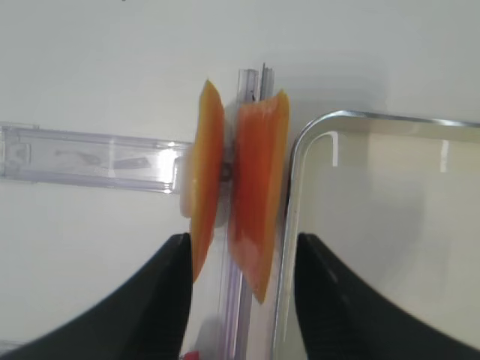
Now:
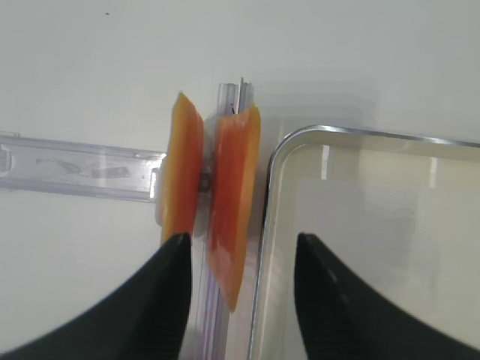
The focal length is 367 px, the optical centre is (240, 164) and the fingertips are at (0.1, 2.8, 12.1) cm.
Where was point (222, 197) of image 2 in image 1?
[246, 187]
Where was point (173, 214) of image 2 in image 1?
[201, 205]
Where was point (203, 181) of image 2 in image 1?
[224, 171]
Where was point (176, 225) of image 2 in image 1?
[203, 216]
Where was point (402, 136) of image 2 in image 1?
[415, 119]
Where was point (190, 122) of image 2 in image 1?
[216, 111]
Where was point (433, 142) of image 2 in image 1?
[443, 124]
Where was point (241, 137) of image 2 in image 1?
[267, 125]
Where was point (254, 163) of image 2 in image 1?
[283, 151]
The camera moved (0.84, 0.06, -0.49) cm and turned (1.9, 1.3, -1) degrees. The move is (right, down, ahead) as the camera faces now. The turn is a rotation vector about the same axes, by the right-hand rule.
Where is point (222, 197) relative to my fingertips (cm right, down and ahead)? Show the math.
Same point in image 1: (246, 187)
Lens distortion: small
Corrected for the turn = (246, 187) rotated by (-1.9, -1.3, 1) degrees = (237, 199)
Shift in x = 237 - 222 = 15 px
Pixels from centre = 237 - 240 = -3 px
Depth = (focal length × move right - pixels from centre × move ahead) / shift = (367 × 0.84 - (-3) × (-0.49)) / 15 = (308.28 - 1.47) / 15 = 306.81 / 15 = 20.5 cm
Right of the camera = (x - centre x) × depth / focal length = (222 - 240) × 20.5 / 367 = -1.0 cm
Down from the camera = (y - centre y) × depth / focal length = (197 - 164) × 20.5 / 367 = 1.8 cm
From the fingertips = (right, down, depth) - fingertips = (-1.0, 1.8, 20.5) - (0.1, 2.8, 12.1) = (-1.1, -1.0, 8.4) cm
Is that point where the fingertips would close? no
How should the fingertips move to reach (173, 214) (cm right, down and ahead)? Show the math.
Same point in image 1: (201, 205)
Lens distortion: small
Corrected for the turn = (201, 205) rotated by (-1.9, -1.3, 1) degrees = (192, 217)
Shift in x = 192 - 173 = 19 px
Pixels from centre = 192 - 240 = -48 px
Depth = (focal length × move right - pixels from centre × move ahead) / shift = (367 × 0.84 - (-48) × (-0.49)) / 19 = (308.28 - 23.52) / 19 = 284.76 / 19 = 15.0 cm
Right of the camera = (x - centre x) × depth / focal length = (173 - 240) × 15.0 / 367 = -2.7 cm
Down from the camera = (y - centre y) × depth / focal length = (214 - 164) × 15.0 / 367 = 2.0 cm
From the fingertips = (right, down, depth) - fingertips = (-2.7, 2.0, 15.0) - (0.1, 2.8, 12.1) = (-2.8, -0.8, 2.9) cm
Is that point where the fingertips would close? no
